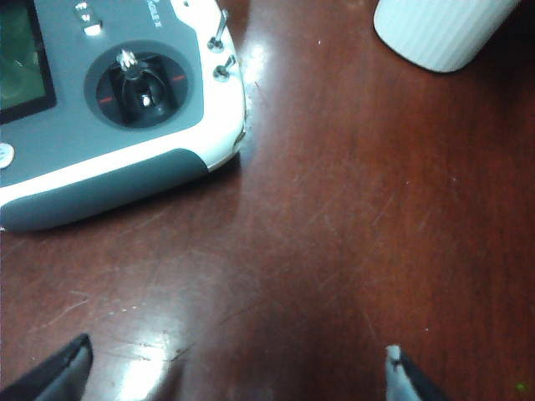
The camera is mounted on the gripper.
From the hand's current position, the ribbed white holder @ (437,33) is to the right.
Ignoring sideways offset, the ribbed white holder @ (437,33) is ahead of the fingertips along the tool axis by 23 cm.
Going by the hand-eye camera, the hand must shift toward the ribbed white holder @ (437,33) up.
